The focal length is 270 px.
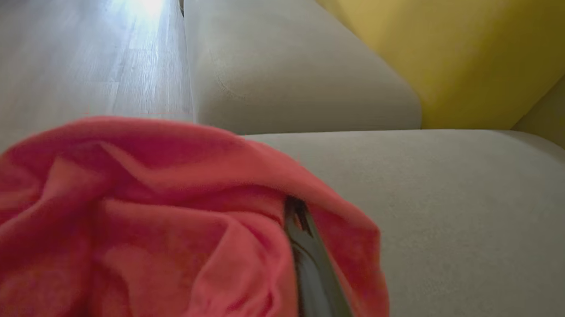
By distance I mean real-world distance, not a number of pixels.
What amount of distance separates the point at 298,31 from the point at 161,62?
71.8cm

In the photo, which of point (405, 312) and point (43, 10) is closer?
point (405, 312)

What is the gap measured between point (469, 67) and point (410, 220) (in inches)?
18.89

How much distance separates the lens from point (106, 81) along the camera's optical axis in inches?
40.42

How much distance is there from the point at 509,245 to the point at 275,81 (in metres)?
0.475

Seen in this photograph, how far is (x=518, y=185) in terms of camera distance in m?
0.468

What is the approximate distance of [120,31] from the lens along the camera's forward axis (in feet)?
4.441

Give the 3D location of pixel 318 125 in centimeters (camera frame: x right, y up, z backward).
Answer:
(7.8, 7.3, -59.0)

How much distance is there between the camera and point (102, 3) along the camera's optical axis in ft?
5.122

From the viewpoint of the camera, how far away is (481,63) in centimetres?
60.2

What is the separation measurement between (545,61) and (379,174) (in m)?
0.520

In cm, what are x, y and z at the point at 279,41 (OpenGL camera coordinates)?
(-0.9, 31.7, -72.4)

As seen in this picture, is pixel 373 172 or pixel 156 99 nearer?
pixel 373 172

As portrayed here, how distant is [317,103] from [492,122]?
0.464m

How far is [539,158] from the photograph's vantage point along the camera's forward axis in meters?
0.557

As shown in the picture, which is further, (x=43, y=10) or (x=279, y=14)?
(x=43, y=10)

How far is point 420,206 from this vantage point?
14.71 inches

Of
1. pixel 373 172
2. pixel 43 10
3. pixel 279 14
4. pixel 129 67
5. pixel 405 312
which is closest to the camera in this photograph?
pixel 405 312

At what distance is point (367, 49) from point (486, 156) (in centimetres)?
50.4

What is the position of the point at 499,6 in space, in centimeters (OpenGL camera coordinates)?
(46.3, 32.5, -56.2)

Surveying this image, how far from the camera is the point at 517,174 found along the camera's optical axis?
1.616 ft

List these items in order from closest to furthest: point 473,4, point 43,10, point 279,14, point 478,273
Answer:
1. point 478,273
2. point 473,4
3. point 279,14
4. point 43,10

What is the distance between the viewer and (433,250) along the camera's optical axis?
1.059ft
